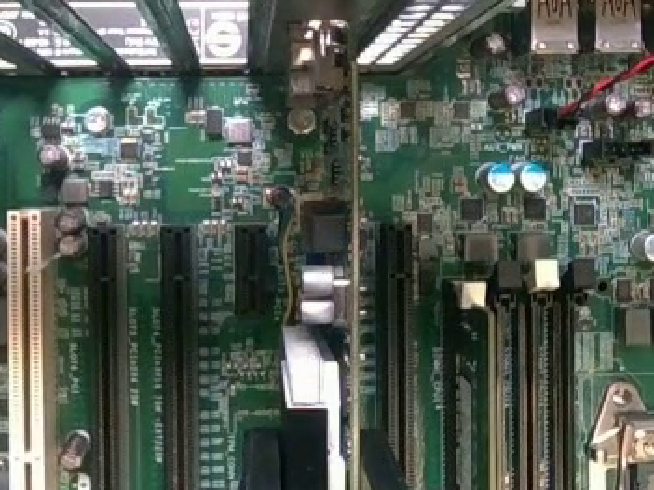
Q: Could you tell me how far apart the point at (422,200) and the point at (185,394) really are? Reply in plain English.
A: About 8.8 centimeters.
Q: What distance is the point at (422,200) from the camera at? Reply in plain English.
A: Close to 21.7 centimeters.
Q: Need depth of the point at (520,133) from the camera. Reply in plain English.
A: It's roughly 21.8 centimeters from the lens.
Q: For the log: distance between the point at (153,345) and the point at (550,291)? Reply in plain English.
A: 11.2 centimeters
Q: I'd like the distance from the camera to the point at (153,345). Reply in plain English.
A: The point at (153,345) sits about 21.1 centimeters away.
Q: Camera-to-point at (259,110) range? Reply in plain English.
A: Roughly 21.0 centimeters.
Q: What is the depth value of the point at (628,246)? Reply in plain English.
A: Estimated at 22.4 centimeters.
